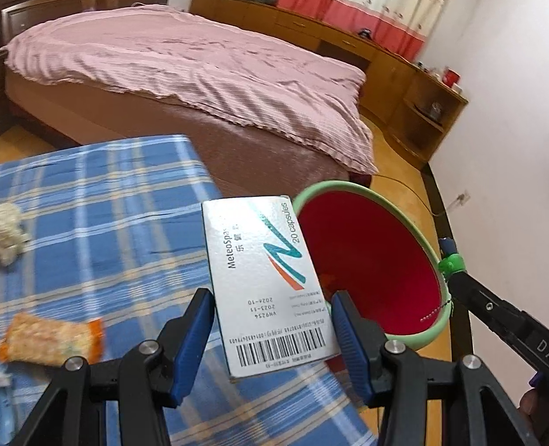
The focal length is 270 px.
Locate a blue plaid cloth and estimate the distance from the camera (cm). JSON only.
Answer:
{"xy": [102, 198], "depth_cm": 27.0}

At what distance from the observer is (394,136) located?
2273 mm

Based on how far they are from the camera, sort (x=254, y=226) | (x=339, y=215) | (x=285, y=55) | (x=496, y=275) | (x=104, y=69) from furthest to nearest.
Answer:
(x=285, y=55) > (x=496, y=275) > (x=104, y=69) > (x=339, y=215) > (x=254, y=226)

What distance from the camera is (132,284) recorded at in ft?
0.72

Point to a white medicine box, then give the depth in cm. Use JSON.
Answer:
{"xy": [260, 269], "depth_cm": 12.0}

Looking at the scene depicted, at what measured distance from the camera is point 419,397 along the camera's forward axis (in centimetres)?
5.1

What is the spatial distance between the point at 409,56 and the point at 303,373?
3.37 m

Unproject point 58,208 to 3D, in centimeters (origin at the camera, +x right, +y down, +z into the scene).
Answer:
(-24.9, -1.8, 23.8)

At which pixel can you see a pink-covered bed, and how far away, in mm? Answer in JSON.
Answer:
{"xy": [190, 63], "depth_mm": 823}

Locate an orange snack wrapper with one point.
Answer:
(50, 339)

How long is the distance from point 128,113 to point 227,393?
87.2 cm

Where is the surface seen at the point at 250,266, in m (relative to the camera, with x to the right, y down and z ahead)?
(-0.011, 0.019, 0.119)

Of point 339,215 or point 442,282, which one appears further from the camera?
point 339,215

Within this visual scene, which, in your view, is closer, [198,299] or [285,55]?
[198,299]

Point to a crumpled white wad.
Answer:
[6, 234]

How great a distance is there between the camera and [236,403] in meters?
0.18

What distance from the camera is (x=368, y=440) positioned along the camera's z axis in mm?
173

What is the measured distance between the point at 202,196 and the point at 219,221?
20.5cm

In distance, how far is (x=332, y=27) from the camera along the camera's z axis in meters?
2.27

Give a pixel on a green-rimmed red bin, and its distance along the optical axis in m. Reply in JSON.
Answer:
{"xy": [366, 252], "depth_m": 0.445}

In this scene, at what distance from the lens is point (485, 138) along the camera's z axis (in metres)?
1.31

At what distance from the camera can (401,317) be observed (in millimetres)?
364

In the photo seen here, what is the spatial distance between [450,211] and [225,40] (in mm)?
1780
